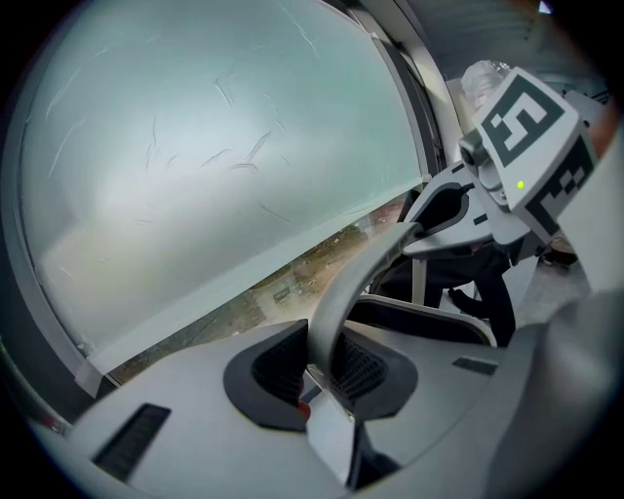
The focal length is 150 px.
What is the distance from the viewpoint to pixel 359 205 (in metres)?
0.423

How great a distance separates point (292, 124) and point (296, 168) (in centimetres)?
10.2

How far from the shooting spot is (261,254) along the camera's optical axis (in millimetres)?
264

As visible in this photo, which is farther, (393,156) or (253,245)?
(393,156)

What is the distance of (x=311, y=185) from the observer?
0.309 m

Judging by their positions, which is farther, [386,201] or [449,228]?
[386,201]

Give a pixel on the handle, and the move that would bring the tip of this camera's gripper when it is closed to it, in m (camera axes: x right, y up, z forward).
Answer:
[363, 277], offset (0.023, 0.035, -0.022)

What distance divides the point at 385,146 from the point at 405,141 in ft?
1.026

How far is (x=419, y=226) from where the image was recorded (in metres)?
0.142

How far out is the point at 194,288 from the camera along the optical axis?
7.79 inches

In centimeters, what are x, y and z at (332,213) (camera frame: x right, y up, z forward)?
(4.7, 8.5, 35.9)

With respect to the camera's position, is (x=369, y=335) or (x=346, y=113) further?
(x=346, y=113)

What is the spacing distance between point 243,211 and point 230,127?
0.502ft

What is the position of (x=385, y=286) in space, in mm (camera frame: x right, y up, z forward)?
(161, -86, 307)

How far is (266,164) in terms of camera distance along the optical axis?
243mm

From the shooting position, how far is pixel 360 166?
0.408m

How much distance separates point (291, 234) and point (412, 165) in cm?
91.8

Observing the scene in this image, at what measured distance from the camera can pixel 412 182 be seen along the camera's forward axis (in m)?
0.733
